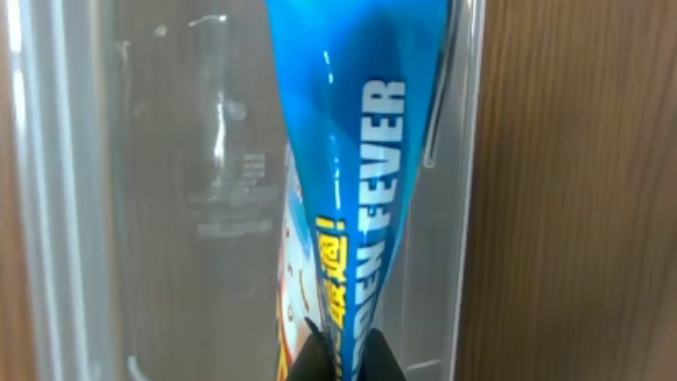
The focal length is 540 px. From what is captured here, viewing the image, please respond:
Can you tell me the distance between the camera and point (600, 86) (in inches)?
12.11

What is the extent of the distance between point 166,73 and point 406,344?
19.3 cm

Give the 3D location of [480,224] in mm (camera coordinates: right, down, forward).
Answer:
(81, 19, 302)

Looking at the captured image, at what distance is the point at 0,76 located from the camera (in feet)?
0.704

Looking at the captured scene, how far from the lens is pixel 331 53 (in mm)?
66

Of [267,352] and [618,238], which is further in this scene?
[618,238]

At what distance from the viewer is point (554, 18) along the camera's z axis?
28.8 centimetres

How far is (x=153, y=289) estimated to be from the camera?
253mm

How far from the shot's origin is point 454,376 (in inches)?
12.63

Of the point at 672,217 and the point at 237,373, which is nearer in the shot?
the point at 237,373

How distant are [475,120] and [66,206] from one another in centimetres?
20.5

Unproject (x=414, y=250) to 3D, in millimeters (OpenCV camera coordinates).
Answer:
(42, 33, 293)

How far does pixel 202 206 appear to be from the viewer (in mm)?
251

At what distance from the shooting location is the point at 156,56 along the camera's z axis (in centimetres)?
23.1

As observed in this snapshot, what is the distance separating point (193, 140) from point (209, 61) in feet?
0.119

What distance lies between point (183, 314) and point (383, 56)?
22.3 cm

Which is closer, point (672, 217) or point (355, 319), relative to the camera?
point (355, 319)

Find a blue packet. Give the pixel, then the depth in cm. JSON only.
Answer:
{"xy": [359, 130], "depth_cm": 6.8}
